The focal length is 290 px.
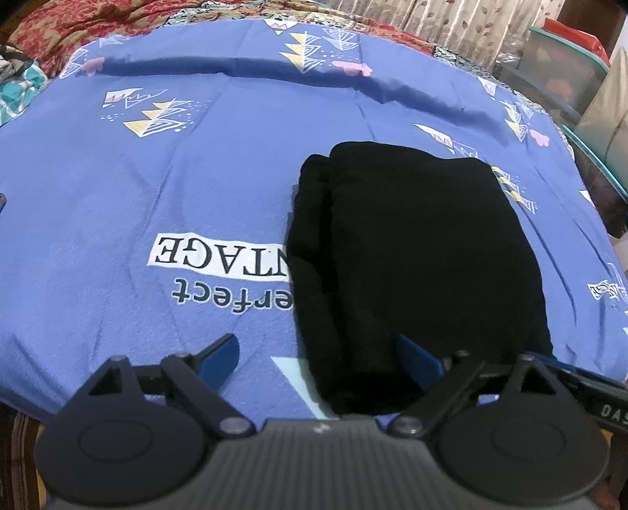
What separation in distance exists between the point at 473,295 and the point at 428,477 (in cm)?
14.3

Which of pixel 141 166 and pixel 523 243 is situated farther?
pixel 141 166

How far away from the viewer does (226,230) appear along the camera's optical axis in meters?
0.225

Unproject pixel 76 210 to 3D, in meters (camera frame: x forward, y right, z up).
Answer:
(0.190, -0.221, 0.053)

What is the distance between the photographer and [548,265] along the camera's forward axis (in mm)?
313

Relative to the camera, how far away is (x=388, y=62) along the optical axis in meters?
0.501

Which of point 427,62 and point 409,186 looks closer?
point 409,186

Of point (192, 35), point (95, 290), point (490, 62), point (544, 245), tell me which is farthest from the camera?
point (490, 62)

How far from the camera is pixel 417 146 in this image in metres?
0.423

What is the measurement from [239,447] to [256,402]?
0.349 feet

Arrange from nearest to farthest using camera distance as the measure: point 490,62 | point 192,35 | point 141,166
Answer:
point 141,166 < point 192,35 < point 490,62

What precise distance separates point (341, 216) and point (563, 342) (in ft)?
0.934

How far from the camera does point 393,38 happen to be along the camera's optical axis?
0.644 metres

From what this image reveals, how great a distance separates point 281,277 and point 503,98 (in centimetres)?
83.3

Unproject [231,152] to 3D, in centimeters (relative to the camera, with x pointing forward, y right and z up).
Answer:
(29.0, -9.9, 12.8)

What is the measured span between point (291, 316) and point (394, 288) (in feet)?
0.237

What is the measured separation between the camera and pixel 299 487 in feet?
0.132

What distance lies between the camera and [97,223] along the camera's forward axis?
0.622ft

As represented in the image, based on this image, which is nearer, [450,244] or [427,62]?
[450,244]

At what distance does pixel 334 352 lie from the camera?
0.499 feet

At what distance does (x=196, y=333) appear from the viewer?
0.544ft

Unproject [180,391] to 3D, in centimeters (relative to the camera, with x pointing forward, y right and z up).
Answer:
(6.7, -3.8, -3.3)

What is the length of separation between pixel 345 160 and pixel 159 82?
437 mm
